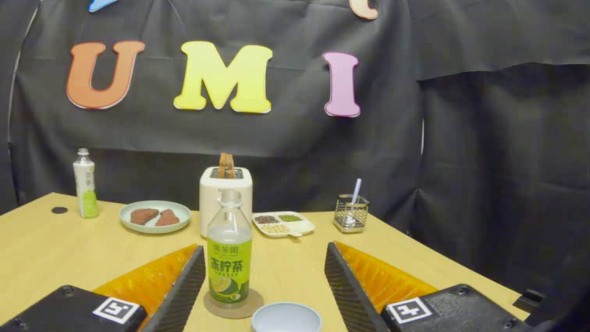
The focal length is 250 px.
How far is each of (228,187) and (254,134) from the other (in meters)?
0.36

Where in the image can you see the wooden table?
(20, 252)

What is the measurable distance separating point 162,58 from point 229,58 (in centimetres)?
24.6

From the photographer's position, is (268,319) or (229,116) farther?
(229,116)

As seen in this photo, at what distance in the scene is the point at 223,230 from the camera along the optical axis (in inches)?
11.73

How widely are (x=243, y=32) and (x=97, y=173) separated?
80.4cm

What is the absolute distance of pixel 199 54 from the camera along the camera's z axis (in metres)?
0.76

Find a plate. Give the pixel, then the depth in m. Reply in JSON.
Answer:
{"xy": [154, 216], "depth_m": 0.612}

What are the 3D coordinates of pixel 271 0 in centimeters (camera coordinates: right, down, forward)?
(-7.8, -77.7, 81.7)

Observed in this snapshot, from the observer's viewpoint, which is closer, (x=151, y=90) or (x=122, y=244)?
(x=122, y=244)

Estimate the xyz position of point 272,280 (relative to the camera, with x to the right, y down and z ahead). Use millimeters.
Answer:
(-34, 231, 400)

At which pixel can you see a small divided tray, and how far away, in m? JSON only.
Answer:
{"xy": [283, 224], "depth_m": 0.650}

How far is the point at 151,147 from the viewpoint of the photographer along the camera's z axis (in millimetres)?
730

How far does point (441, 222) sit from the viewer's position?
0.95 meters

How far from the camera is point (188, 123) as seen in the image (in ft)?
2.52

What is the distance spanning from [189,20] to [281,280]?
98.4cm

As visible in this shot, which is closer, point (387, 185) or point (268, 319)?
point (268, 319)

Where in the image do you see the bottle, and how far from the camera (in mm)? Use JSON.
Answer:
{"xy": [229, 248], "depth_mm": 291}

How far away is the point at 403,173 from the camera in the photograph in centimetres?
104.2

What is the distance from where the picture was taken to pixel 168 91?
73.8 centimetres

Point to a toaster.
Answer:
[225,190]

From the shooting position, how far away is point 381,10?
3.217ft

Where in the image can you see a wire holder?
(350, 213)
